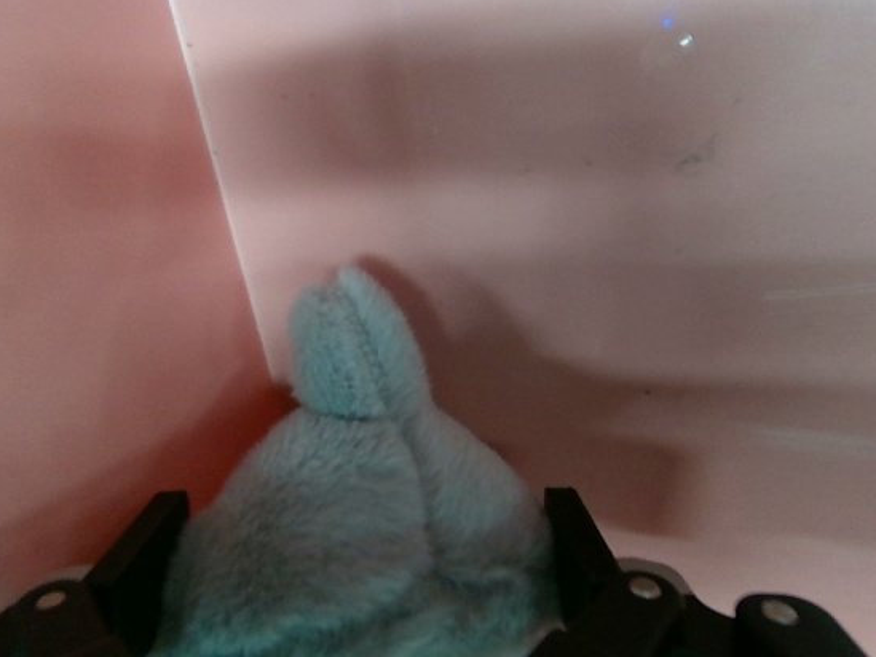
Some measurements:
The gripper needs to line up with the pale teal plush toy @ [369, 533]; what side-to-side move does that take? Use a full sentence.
The lateral move that lines the hand up with the pale teal plush toy @ [369, 533] is 3 millimeters to the right.
